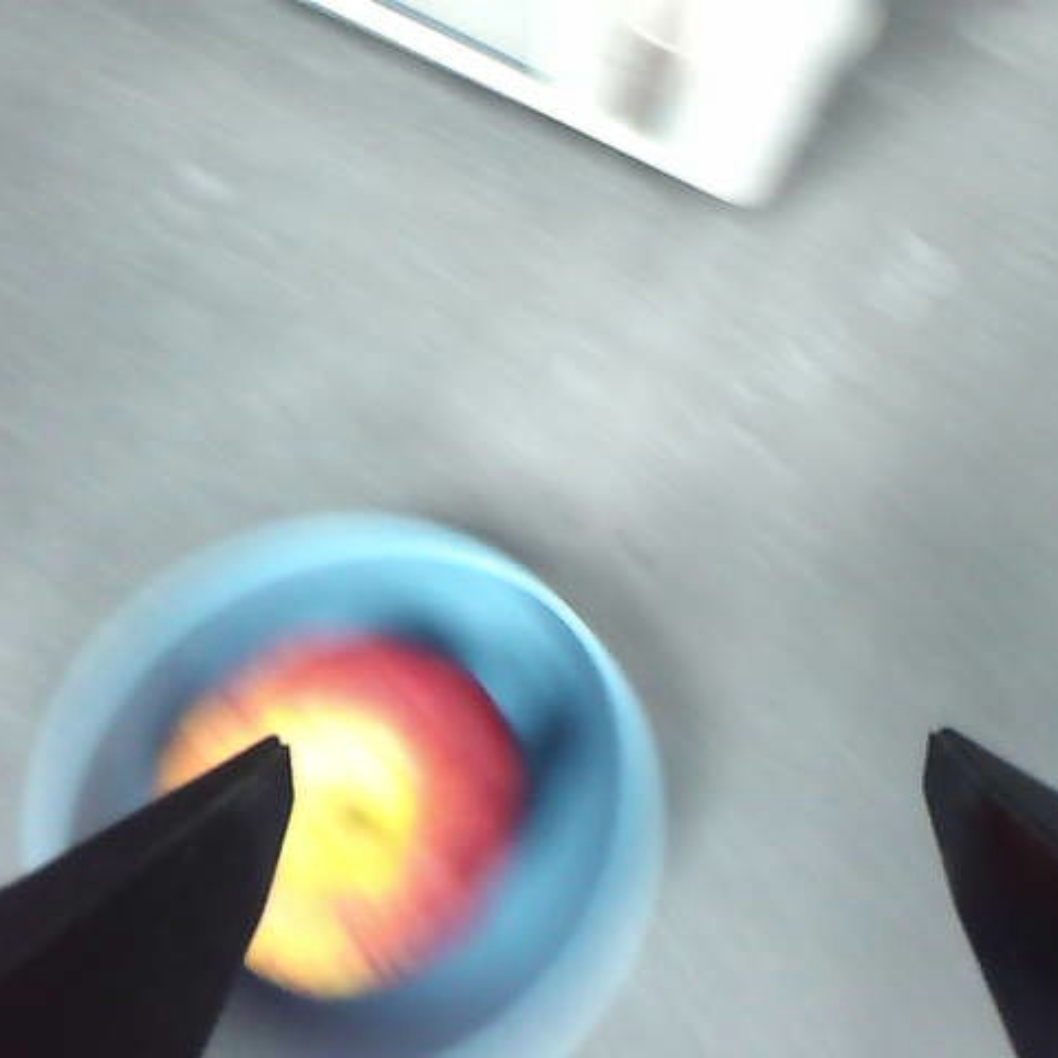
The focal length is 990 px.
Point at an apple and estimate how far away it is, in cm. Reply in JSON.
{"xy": [404, 754], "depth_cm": 19.6}
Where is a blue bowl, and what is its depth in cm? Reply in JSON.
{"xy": [536, 968], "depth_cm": 20.9}
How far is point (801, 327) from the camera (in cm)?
30.3
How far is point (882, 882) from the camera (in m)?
0.265
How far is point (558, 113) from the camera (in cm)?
27.9
